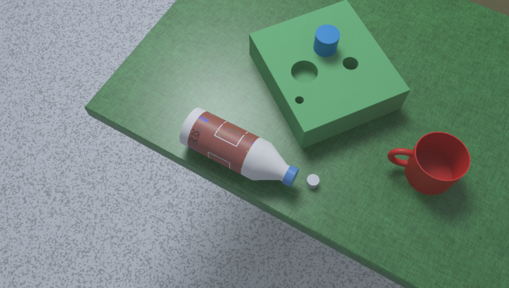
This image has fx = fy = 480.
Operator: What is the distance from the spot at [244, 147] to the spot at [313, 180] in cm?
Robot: 12.0
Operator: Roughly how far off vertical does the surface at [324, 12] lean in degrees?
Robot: 90
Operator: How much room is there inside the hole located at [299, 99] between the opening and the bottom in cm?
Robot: 1.8
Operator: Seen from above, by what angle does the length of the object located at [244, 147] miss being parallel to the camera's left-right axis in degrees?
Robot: 29
